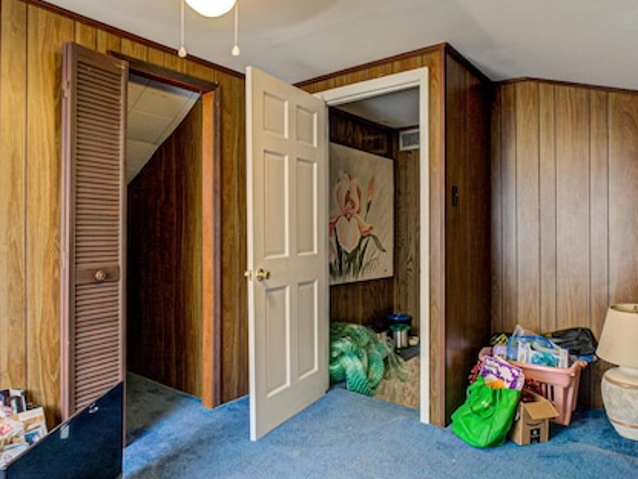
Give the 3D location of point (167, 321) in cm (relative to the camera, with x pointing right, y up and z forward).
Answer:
(-107, -58, 322)

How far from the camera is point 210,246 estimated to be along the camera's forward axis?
277 centimetres

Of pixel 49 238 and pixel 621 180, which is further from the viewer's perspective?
pixel 621 180

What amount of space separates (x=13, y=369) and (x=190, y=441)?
91 centimetres

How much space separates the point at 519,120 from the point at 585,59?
656mm

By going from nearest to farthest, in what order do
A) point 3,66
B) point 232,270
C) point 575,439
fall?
point 3,66 → point 575,439 → point 232,270

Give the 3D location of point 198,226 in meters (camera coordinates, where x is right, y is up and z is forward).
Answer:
(-0.78, 0.09, 2.93)

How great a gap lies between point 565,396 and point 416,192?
227 cm

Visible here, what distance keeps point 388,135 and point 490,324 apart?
6.72 feet

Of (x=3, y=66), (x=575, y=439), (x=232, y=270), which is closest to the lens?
(x=3, y=66)

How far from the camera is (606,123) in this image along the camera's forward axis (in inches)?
100

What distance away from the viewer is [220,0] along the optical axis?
1.48 meters

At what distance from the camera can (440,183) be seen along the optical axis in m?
2.38

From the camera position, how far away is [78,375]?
2.14 m

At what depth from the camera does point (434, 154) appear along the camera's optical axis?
7.86ft

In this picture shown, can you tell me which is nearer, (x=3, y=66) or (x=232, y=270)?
(x=3, y=66)

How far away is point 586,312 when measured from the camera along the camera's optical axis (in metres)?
2.65

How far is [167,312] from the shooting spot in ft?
10.6

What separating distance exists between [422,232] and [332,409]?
1.21 metres

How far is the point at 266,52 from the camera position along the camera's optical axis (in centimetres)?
253

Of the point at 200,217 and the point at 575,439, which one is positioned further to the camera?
the point at 200,217

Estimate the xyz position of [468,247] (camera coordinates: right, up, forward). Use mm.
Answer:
(924, -48, 2656)

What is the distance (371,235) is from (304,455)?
2.14m
